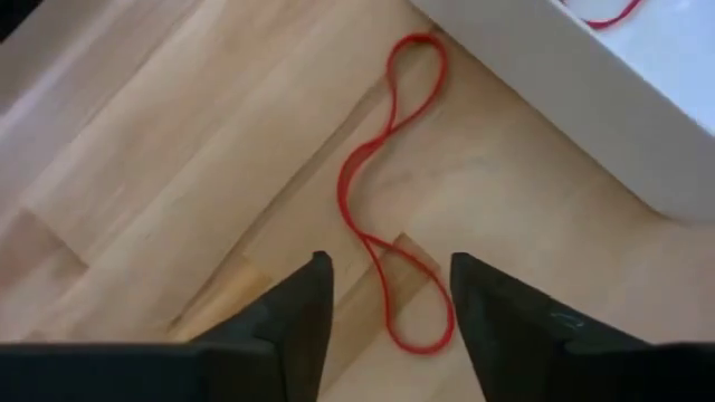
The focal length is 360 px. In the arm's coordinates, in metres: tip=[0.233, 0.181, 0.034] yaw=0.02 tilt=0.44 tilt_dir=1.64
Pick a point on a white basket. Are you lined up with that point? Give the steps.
White basket: at (581, 101)
Spot straight below the gripper: (387, 259)
Error right in the picture ~ 0.066 m
Error up in the picture ~ 0.057 m
Picture right, in the arm's axes = (cos(yaw), sin(yaw)) = (cos(0.02), sin(0.02)) = (1.000, 0.020)
Picture up, in the arm's axes = (-sin(yaw), cos(yaw)) = (-0.020, 1.000)
Move = error right * picture right + error up * picture up = 0.066 * (1.000, 0.020) + 0.057 * (-0.020, 1.000) = (0.065, 0.058) m
Target = tip + move = (0.233, 0.181) + (0.065, 0.058) = (0.298, 0.239) m
Distance to move = sqrt(0.065**2 + 0.058**2) = 0.087 m
Lined up (within 0.02 m)? 0.087 >= 0.02, so no
